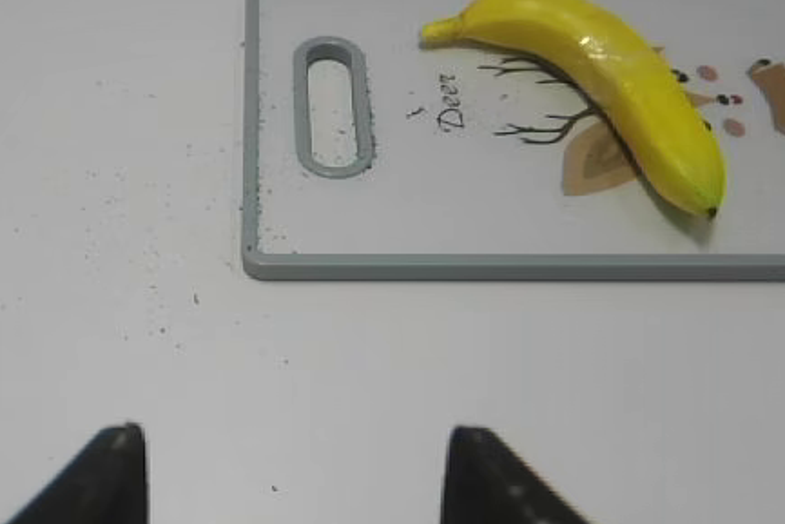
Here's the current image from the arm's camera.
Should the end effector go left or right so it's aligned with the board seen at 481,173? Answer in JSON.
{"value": "right"}
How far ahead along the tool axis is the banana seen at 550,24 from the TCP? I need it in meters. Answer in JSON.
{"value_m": 0.389}
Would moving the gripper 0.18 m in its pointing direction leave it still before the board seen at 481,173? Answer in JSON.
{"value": true}
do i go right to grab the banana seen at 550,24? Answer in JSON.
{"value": true}
